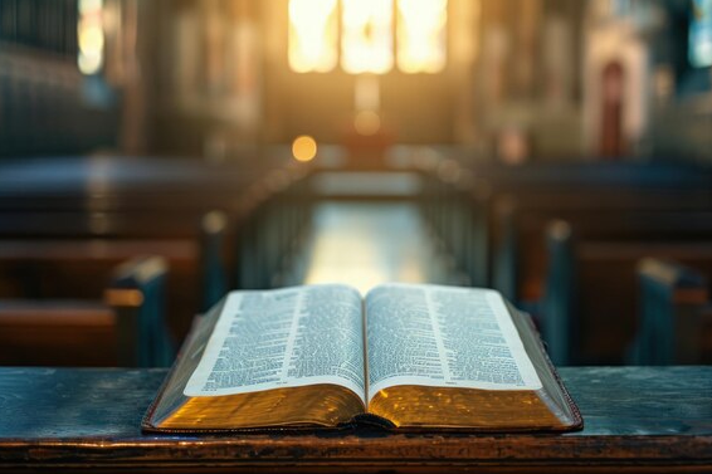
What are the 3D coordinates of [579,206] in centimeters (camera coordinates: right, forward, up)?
(100, 429, 13)

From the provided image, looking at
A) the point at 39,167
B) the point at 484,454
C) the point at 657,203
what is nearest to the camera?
the point at 484,454

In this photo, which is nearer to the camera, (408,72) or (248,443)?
(248,443)

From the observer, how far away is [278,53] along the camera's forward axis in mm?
15551

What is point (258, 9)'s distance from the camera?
15047 mm

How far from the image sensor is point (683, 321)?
6.95 feet

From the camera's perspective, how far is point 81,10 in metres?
10.9

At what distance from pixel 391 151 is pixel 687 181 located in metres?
8.40

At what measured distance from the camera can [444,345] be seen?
1.10m

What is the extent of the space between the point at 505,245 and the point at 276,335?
2.89 m

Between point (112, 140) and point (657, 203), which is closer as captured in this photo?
point (657, 203)

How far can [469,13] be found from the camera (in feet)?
49.2

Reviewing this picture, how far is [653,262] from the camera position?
2388 millimetres

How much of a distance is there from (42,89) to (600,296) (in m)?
7.17

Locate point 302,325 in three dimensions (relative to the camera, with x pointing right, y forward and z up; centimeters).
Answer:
(-6, 116, -11)

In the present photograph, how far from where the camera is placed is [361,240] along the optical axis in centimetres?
796

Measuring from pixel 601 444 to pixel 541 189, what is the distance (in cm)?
464

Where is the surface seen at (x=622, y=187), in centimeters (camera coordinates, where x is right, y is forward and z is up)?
(156, 563, 29)

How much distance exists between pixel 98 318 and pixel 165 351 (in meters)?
0.37

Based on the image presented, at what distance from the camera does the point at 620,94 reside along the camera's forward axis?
39.9 ft

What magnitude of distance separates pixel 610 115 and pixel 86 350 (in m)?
11.2

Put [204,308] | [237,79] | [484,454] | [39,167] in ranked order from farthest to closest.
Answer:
1. [237,79]
2. [39,167]
3. [204,308]
4. [484,454]

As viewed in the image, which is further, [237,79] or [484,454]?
[237,79]
